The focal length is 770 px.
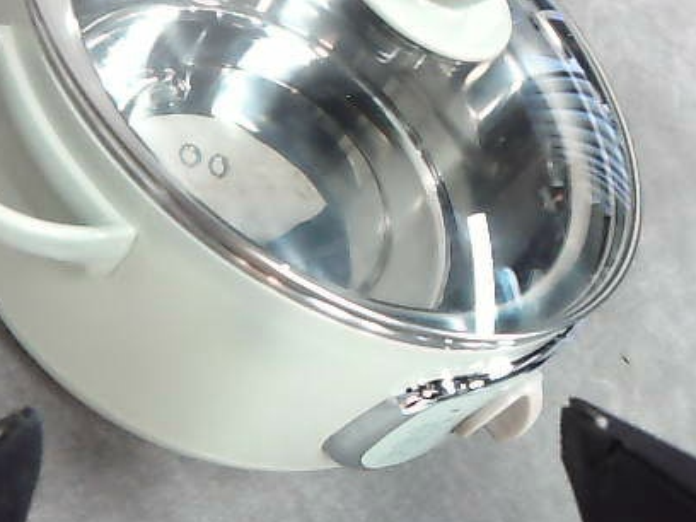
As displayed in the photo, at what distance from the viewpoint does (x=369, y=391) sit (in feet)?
0.760

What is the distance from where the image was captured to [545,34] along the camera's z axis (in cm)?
34.5

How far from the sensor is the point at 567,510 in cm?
39.9

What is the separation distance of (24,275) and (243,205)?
5.59 inches

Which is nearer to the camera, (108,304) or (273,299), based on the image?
(273,299)

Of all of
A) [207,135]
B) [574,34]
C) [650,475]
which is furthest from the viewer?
[207,135]

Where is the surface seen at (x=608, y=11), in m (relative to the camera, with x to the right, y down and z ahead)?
(0.239, -0.231, 0.737)

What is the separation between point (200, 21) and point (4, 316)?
16.0 centimetres

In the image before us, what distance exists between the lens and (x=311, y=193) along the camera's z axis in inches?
15.64

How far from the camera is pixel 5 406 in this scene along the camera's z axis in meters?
0.286

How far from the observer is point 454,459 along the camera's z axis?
1.245 feet

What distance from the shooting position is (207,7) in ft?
1.128

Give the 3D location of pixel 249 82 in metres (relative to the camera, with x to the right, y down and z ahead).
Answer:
(-0.048, -0.088, 0.381)

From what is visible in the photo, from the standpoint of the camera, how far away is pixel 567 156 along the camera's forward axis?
12.96 inches

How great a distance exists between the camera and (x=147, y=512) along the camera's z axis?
29.3 centimetres

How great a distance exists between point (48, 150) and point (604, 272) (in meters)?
0.186

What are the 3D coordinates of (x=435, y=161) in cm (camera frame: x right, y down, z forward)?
(4.2, -4.8, 37.3)

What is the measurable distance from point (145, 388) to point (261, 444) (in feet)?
0.147

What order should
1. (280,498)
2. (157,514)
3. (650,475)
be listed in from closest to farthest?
1. (650,475)
2. (157,514)
3. (280,498)

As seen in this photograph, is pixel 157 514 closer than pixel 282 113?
Yes

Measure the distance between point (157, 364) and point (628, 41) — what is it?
62.3cm

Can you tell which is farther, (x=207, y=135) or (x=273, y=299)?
(x=207, y=135)
